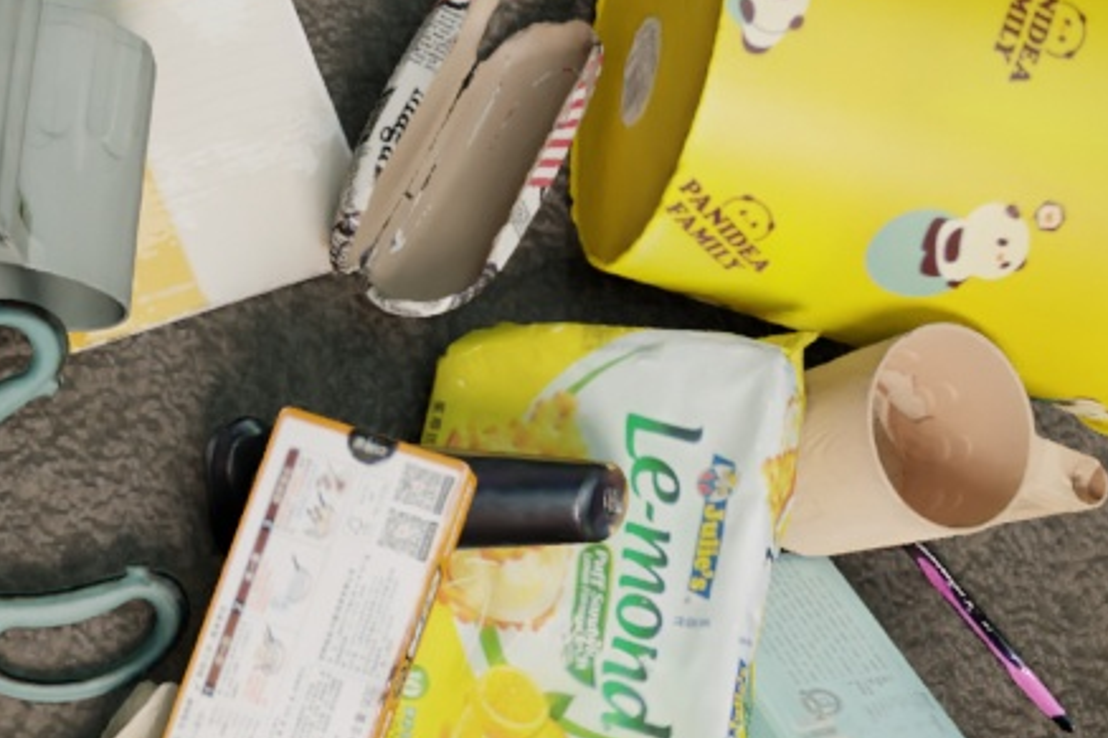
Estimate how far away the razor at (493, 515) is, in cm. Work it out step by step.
Opposite edges: (204, 483), (625, 483)
Real size across the line of sight ≈ 16.4 cm
Size in the image = 625 − 204 = 421 px
Focal length ≈ 2330 px
Depth = focal length × real size / size in the image = 2330 × 16.4 / 421 = 90.8 cm
